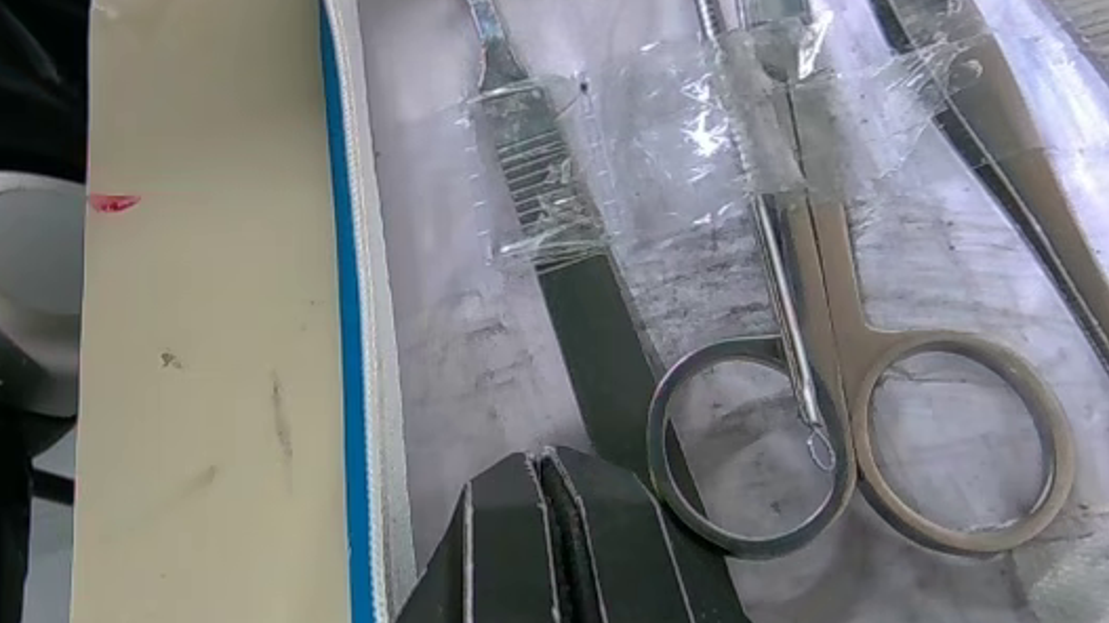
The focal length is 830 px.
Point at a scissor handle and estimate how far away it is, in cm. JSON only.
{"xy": [1004, 363], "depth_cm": 9.7}
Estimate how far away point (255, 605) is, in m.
0.104
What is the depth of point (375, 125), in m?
0.125
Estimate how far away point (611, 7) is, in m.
0.130
